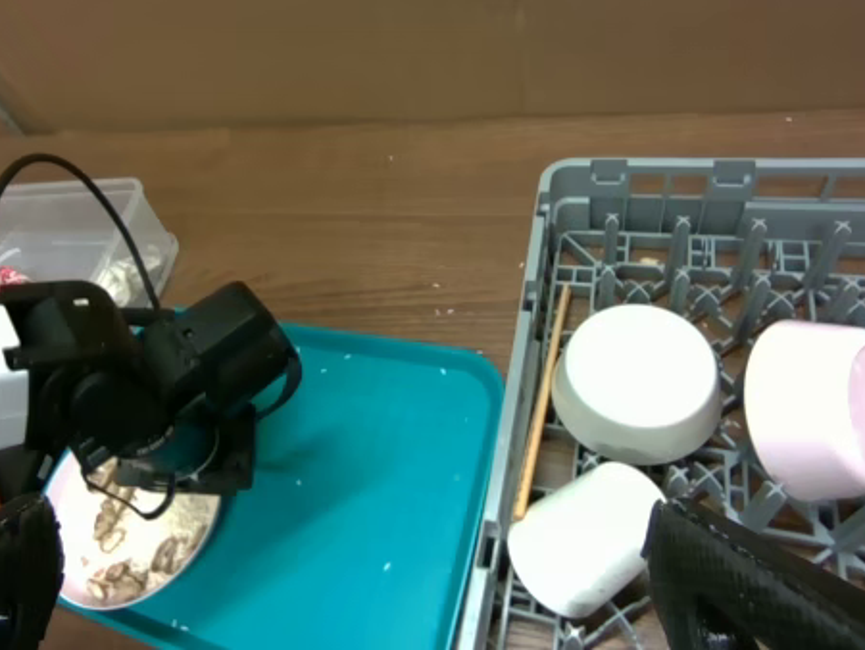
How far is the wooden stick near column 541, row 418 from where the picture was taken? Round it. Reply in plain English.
Its depth is about 0.47 meters.
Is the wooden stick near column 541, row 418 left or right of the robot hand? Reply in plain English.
Pretty sure it's right.
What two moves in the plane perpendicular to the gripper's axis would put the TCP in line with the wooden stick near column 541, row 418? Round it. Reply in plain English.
Move 0.14 meters to the right and 0.20 meters down.
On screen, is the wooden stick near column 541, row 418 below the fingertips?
No.
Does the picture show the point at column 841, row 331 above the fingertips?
Yes.
